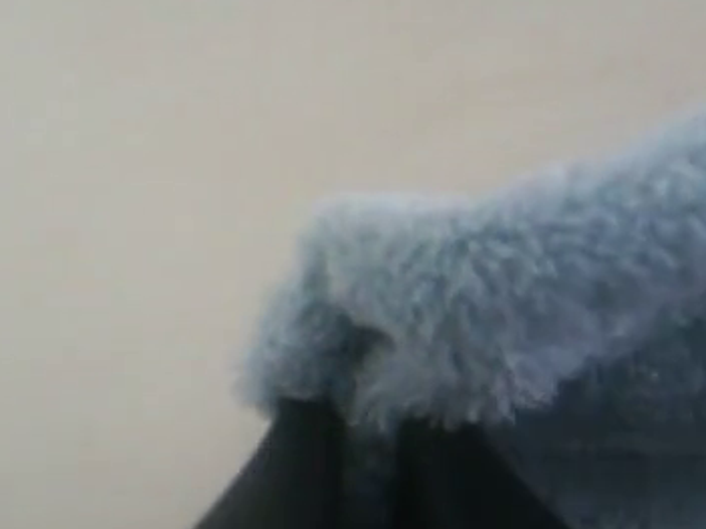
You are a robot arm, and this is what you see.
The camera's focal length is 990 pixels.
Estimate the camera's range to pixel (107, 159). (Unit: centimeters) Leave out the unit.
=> 58.4
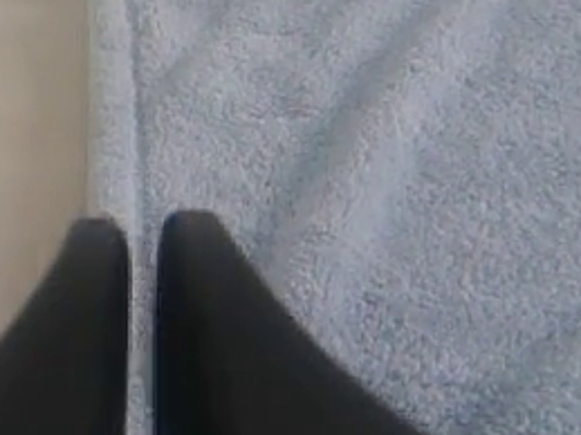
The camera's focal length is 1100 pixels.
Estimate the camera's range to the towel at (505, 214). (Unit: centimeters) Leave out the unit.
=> 39.1
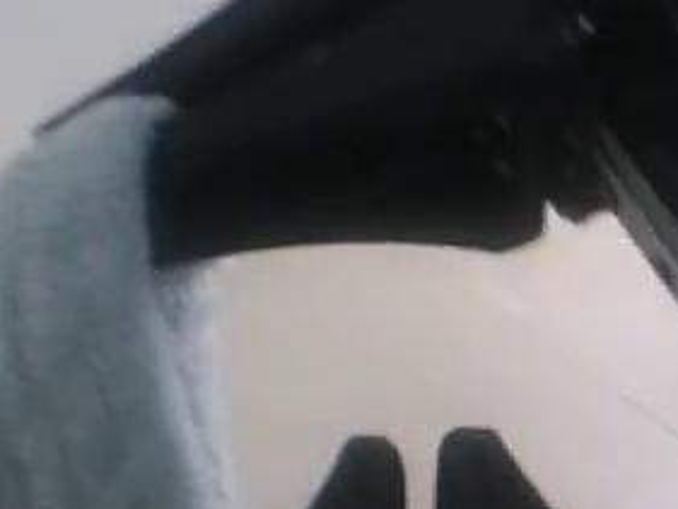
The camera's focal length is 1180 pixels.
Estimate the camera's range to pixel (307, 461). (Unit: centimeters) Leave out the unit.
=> 64.8
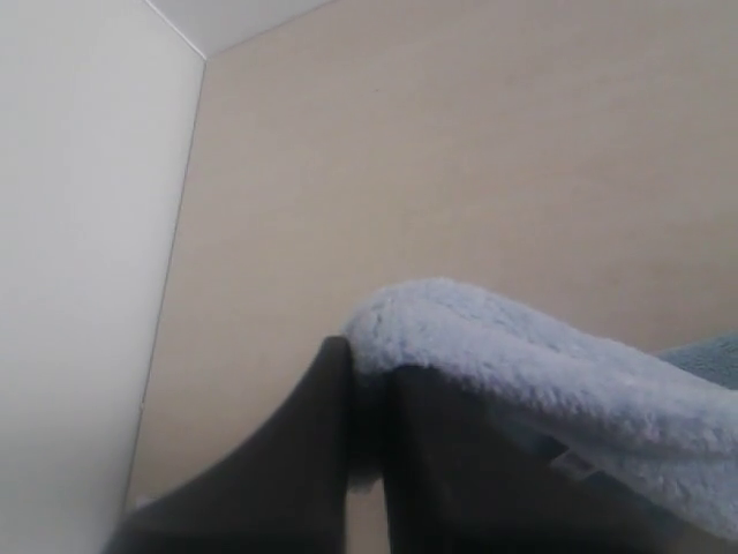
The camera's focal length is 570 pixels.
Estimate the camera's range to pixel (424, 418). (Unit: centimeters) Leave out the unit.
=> 8.2
